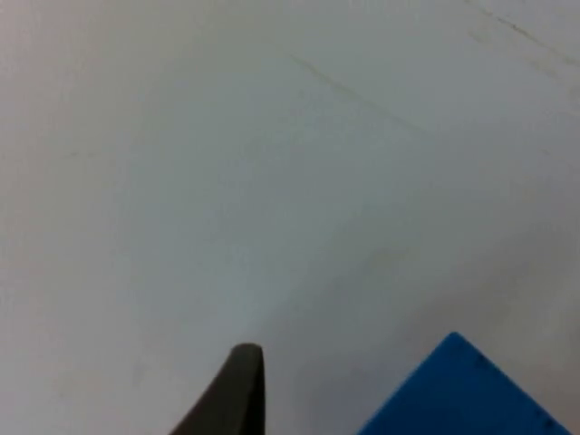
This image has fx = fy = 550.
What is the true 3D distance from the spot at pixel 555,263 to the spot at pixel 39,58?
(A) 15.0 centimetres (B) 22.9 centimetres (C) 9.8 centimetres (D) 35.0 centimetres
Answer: (B) 22.9 centimetres
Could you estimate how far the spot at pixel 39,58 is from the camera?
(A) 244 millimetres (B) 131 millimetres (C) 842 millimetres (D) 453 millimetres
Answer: (A) 244 millimetres
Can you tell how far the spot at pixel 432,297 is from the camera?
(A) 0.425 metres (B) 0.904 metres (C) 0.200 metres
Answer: (C) 0.200 metres
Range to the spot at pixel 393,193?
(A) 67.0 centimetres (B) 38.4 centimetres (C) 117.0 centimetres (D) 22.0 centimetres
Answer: (D) 22.0 centimetres
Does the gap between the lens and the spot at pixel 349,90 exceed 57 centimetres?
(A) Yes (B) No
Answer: (B) No
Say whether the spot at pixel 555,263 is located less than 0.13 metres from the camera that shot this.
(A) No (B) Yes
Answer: (A) No
